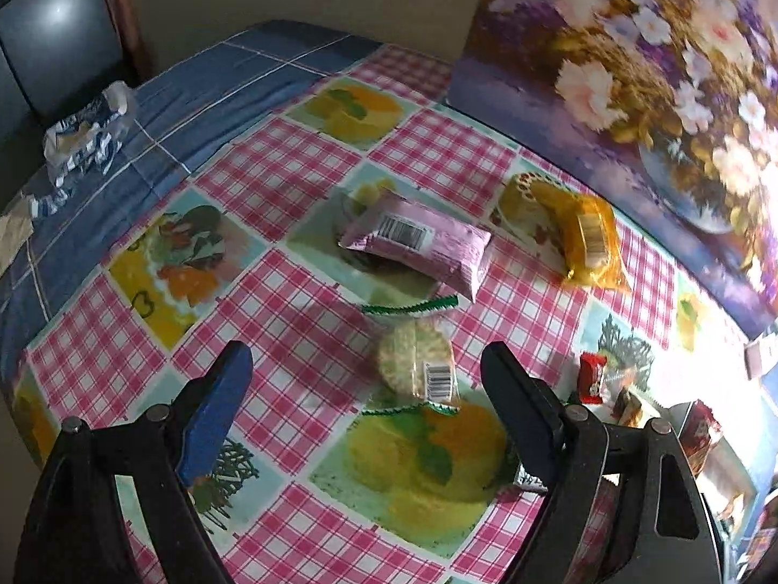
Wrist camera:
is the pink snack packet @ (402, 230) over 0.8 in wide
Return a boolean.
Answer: True
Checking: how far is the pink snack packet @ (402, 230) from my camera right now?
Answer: 9.0 in
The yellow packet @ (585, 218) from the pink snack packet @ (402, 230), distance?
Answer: 6.4 in
